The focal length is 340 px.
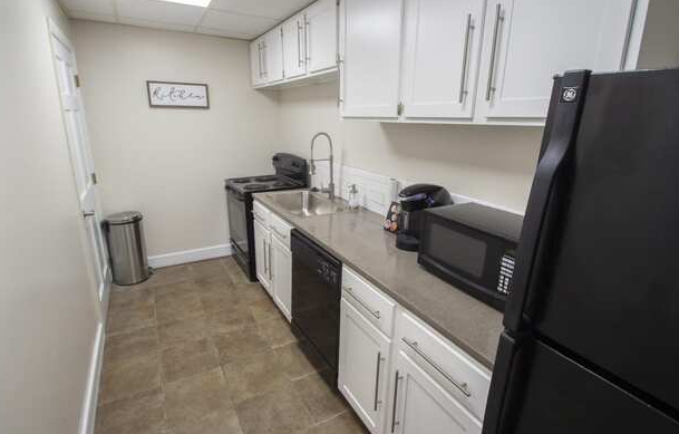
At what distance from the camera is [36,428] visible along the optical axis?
111cm

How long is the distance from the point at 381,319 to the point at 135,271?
9.37 feet

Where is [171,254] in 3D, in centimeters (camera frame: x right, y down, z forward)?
(-184, 41, 372)

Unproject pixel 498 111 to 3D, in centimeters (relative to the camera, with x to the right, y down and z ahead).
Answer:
(59, -39, 127)

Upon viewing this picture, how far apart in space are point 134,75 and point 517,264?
3.63 m

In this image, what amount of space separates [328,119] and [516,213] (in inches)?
74.6

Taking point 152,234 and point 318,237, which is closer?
point 318,237

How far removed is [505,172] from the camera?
5.32 ft

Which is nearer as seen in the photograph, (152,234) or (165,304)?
(165,304)

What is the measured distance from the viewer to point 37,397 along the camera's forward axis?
3.78ft

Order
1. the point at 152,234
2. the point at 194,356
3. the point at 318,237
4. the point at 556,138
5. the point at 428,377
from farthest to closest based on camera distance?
the point at 152,234, the point at 194,356, the point at 318,237, the point at 428,377, the point at 556,138

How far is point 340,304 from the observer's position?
1.78m

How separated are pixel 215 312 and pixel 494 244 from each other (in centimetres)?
239

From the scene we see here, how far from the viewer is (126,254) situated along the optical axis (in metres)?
3.25

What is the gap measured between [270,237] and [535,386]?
2175 millimetres

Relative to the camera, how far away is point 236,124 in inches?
147

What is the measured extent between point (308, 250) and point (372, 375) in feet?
2.45

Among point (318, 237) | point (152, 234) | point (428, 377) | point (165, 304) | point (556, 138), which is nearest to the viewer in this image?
point (556, 138)

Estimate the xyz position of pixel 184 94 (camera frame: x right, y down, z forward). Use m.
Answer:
(-1.56, -1.23, 3.41)

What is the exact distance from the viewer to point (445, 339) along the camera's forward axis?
1164mm

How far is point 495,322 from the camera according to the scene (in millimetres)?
1172

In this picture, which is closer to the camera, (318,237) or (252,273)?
(318,237)

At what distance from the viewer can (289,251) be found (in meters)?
2.36
